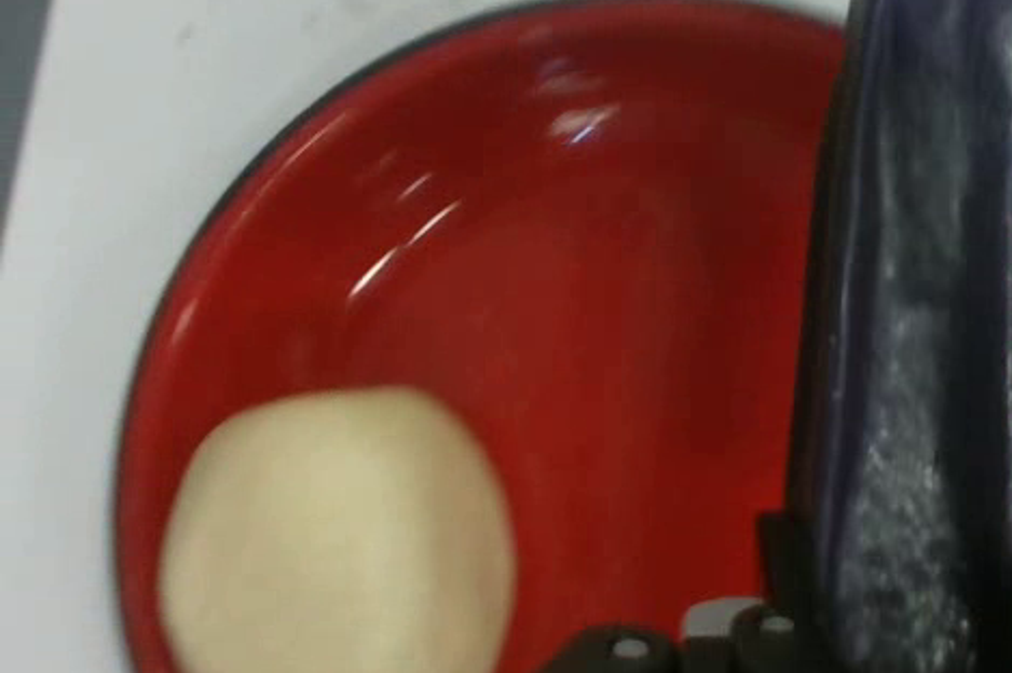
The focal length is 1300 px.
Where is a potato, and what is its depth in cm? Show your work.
Position in the image: (335, 587)
Endpoints: (161, 617), (512, 589)
Size in pixels = √((512 - 161)² + (617 - 589)²) = 352 px
Real size ≈ 7.3 cm
Depth = focal length · real size / size in pixels = 1300 · 7.3 / 352 = 27.0 cm
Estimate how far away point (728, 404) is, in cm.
31.6
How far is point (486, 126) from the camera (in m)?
0.316
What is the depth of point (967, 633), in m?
0.176
